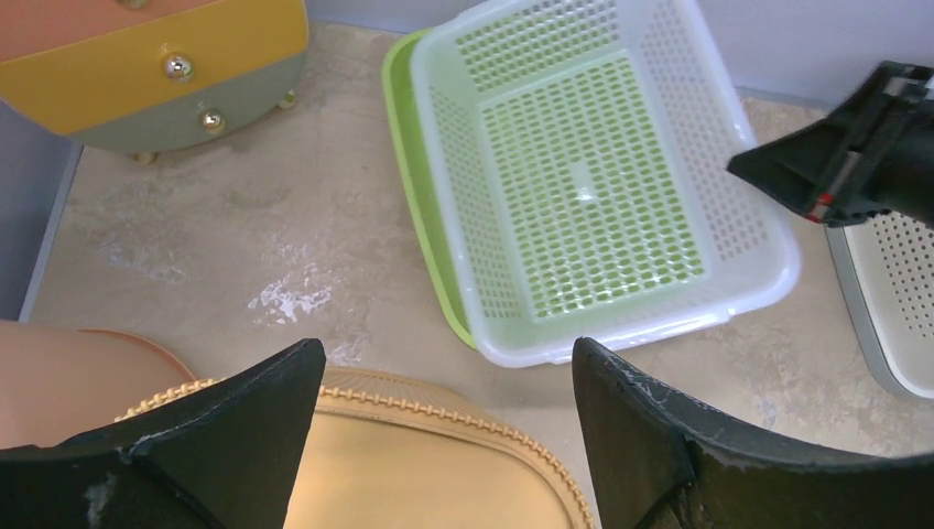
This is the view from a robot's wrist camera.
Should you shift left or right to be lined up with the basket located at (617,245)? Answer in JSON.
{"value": "right"}
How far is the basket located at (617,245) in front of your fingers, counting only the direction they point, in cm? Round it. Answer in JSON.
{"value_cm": 23}
